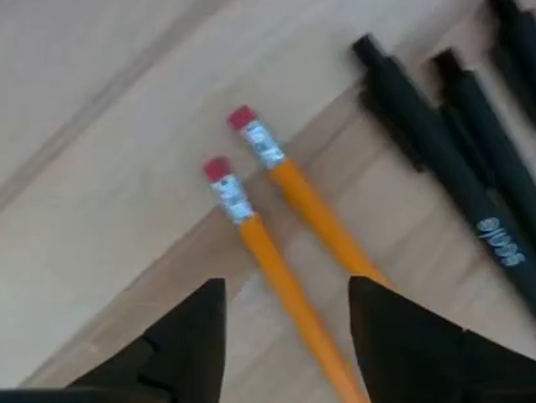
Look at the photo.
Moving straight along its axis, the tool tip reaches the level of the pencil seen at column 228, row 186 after 2.7 centimeters.
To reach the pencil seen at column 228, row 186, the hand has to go left.
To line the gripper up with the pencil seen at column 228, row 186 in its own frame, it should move 1.5 centimeters to the left and 2.0 centimeters up.
